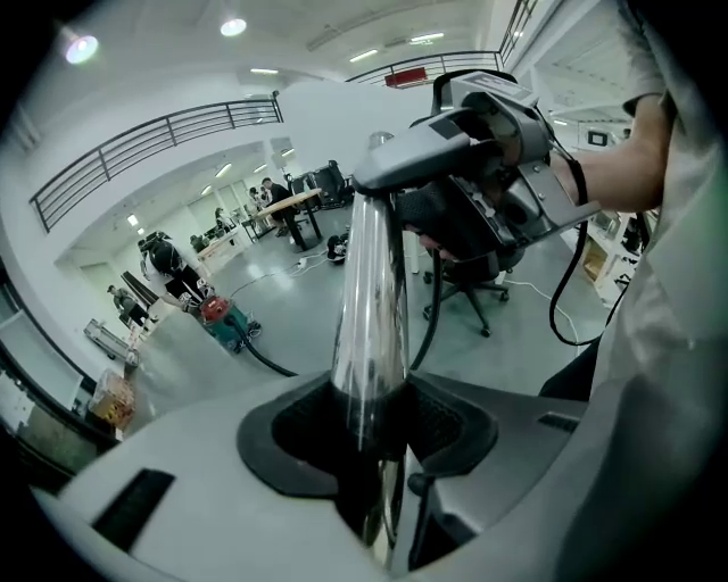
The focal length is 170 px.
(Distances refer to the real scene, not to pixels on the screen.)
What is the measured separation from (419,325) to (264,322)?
1.387 meters

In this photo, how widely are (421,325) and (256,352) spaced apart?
1187 millimetres

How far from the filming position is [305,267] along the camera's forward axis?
2.114 meters

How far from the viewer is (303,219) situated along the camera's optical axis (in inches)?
150.06

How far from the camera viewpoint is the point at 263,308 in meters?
1.679

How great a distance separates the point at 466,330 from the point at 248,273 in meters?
2.993

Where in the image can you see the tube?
(370, 308)

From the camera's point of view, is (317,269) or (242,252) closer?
(317,269)

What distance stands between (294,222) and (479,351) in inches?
100.37

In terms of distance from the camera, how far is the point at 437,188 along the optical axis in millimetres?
144

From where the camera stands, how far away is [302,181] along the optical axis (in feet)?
13.322

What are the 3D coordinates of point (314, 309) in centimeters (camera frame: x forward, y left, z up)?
(148.4, 44.1, -19.9)

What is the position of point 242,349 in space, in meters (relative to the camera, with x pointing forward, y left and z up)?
(1.288, 1.069, -0.550)

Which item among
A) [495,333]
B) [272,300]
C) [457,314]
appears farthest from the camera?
[272,300]

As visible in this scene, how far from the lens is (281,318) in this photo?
148.9 centimetres

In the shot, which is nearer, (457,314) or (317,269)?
(457,314)

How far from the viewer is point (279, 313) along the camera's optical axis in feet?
5.123

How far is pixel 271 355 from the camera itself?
119.7cm
